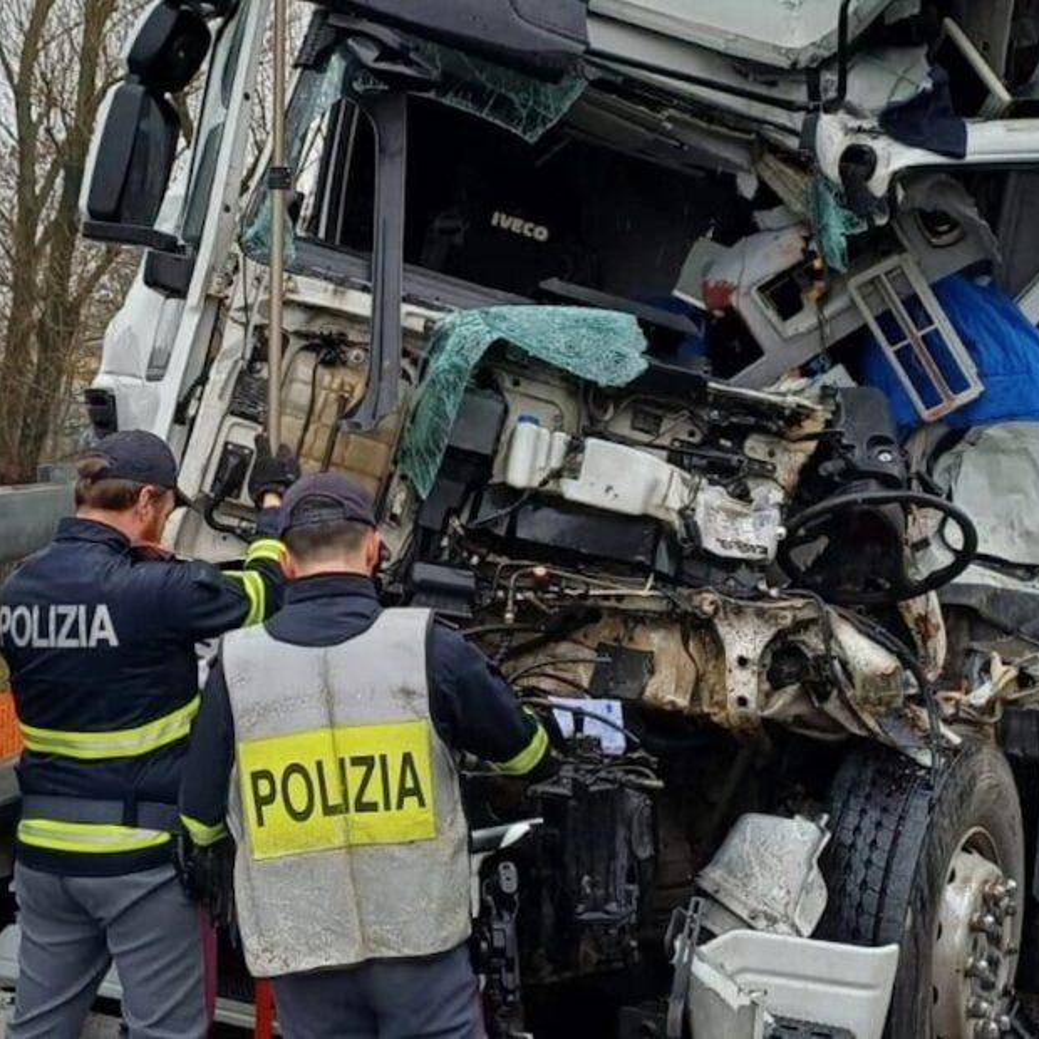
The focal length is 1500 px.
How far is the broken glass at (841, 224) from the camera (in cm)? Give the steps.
Edge pixels: (827, 179), (837, 272)
Actual size ≈ 21.6 cm
Size in the image = √((837 − 827)² + (272 − 179)²) = 94 px
Distance = focal length × actual size ÷ size in the image = 1500 × 21.6 ÷ 94 = 344.7 cm
